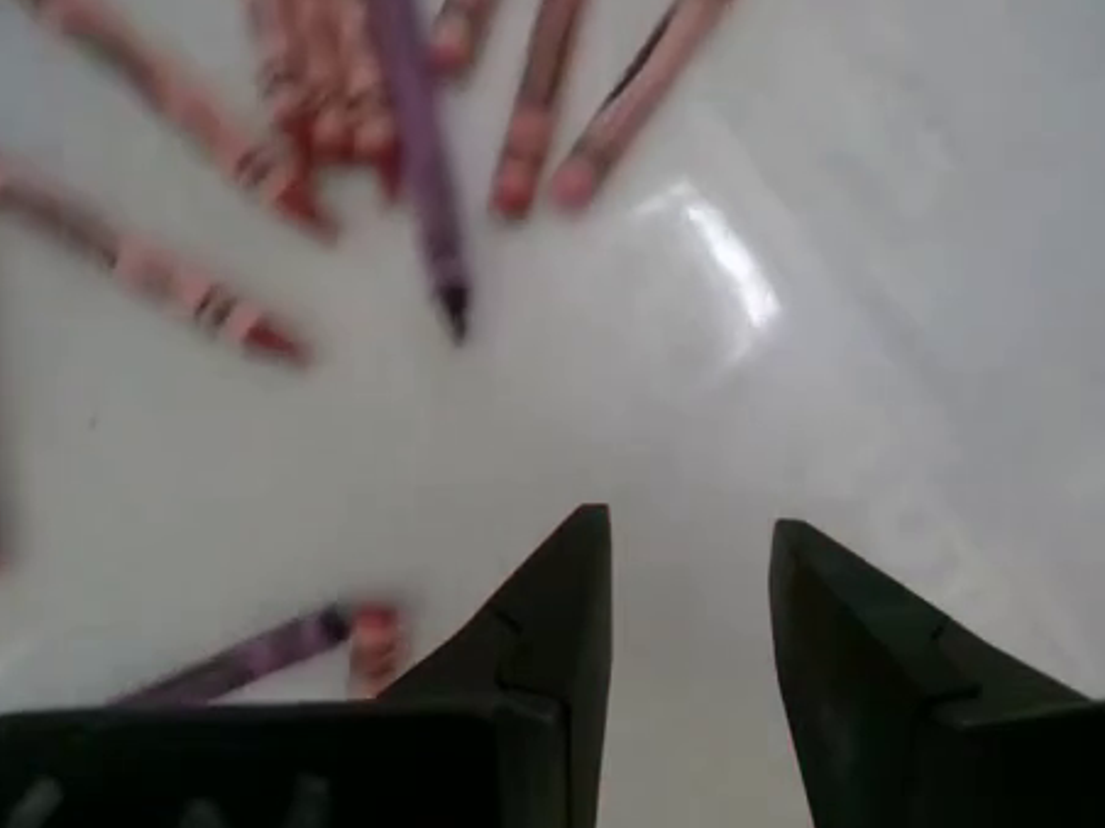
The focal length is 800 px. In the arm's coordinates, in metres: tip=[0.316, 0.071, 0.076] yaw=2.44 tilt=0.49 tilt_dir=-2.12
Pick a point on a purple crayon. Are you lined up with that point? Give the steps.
Purple crayon: at (397, 20)
Going straight down, the gripper lands at: (692, 542)
Error right in the picture ≈ -0.063 m
Error up in the picture ≈ 0.112 m
Picture right, in the arm's axes = (cos(yaw), sin(yaw)) = (cos(2.44), sin(2.44)) = (-0.764, 0.645)
Picture up, in the arm's axes = (-sin(yaw), cos(yaw)) = (-0.645, -0.764)
Move = error right × picture right + error up × picture up = -0.063 × (-0.764, 0.645) + 0.112 × (-0.645, -0.764) = (-0.024, -0.126) m
Target = tip + move = (0.316, 0.071) + (-0.024, -0.126) = (0.292, -0.055) m
Distance to move = √((-0.024)² + (-0.126)²) = 0.128 m
Lined up (within 0.02 m)? 0.128 ≥ 0.02, so no
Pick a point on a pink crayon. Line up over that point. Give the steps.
Pink crayon: at (580, 172)
Going straight down, the gripper lands at: (692, 542)
Error right in the picture ≈ -0.023 m
Error up in the picture ≈ 0.079 m
Picture right, in the arm's axes = (cos(yaw), sin(yaw)) = (cos(2.44), sin(2.44)) = (-0.764, 0.645)
Picture up, in the arm's axes = (-sin(yaw), cos(yaw)) = (-0.645, -0.764)
Move = error right × picture right + error up × picture up = -0.023 × (-0.764, 0.645) + 0.079 × (-0.645, -0.764) = (-0.033, -0.075) m
Target = tip + move = (0.316, 0.071) + (-0.033, -0.075) = (0.283, -0.004) m
Distance to move = √((-0.033)² + (-0.075)²) = 0.082 m
Lined up to begin with (within 0.02 m)? 0.082 ≥ 0.02, so no
